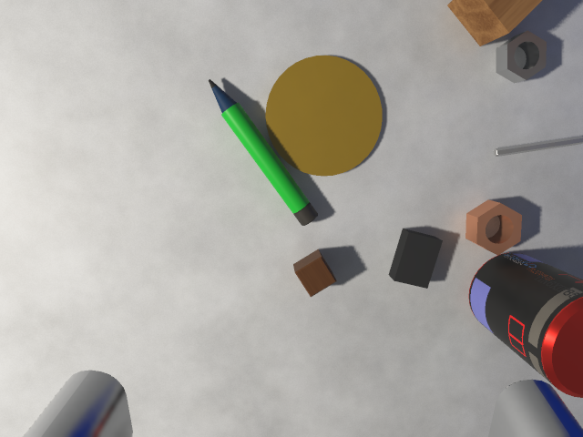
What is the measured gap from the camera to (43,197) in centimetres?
33.2

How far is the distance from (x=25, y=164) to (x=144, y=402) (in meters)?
0.22

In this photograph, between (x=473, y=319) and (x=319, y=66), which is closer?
(x=319, y=66)

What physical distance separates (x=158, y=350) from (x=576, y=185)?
38.9 centimetres

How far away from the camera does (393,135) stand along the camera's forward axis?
0.34m

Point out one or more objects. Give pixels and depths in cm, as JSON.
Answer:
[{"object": "marker", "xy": [264, 157], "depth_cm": 31.8}, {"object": "can", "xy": [559, 323], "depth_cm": 25.4}, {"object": "nut", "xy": [505, 230], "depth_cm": 34.5}, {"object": "coaster", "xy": [323, 116], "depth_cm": 32.6}, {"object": "block", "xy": [314, 273], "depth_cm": 32.7}]

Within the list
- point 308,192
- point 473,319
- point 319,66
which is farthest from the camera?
point 473,319

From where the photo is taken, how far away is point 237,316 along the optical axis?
1.170ft

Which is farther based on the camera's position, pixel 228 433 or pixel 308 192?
pixel 228 433

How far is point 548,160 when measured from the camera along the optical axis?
34.5 cm

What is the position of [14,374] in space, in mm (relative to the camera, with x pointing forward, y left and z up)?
(356, 227, -128)

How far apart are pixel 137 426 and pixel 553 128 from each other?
0.44 m

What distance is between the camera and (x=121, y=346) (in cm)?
35.6

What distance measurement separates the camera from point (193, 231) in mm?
342

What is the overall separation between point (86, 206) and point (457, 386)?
36.0 cm

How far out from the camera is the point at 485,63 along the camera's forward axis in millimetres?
329

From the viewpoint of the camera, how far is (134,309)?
0.35 m

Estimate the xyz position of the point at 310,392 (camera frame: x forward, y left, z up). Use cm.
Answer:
(37.3, -1.7, -15.7)
